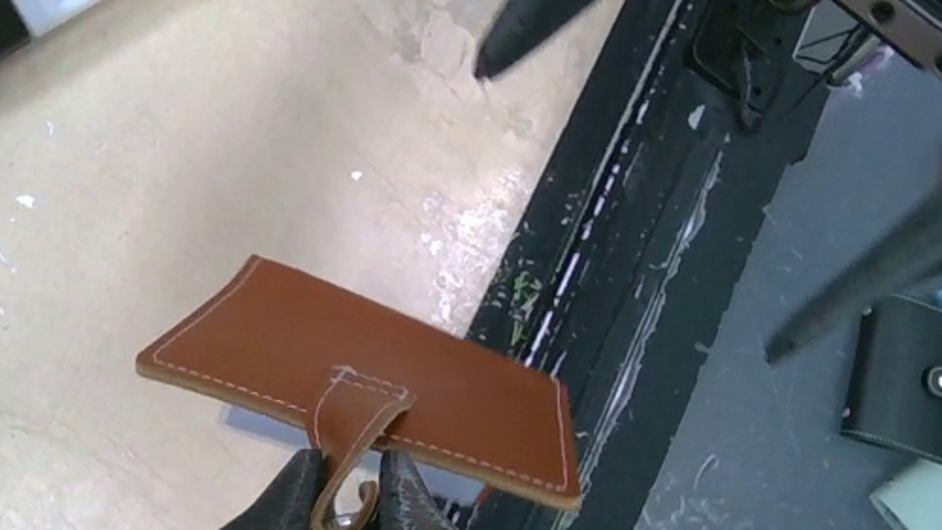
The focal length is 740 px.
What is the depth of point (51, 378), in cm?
34.7
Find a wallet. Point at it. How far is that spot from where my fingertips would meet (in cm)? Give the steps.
Where the fingertips would meet: pixel (355, 469), depth ~ 14.8 cm
Wallet: pixel (292, 347), depth ~ 18.2 cm
Forward = object depth - fingertip depth = 18.2 - 14.8 = 3.4 cm
Right of the fingertips ~ -1.7 cm
Down from the fingertips ~ -2.4 cm
Total distance = sqrt(forward**2 + right**2 + down**2) = sqrt(3.4**2 + (-1.7)**2 + (-2.4)**2) = 4.5 cm
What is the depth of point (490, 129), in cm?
42.6
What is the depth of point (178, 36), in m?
0.369
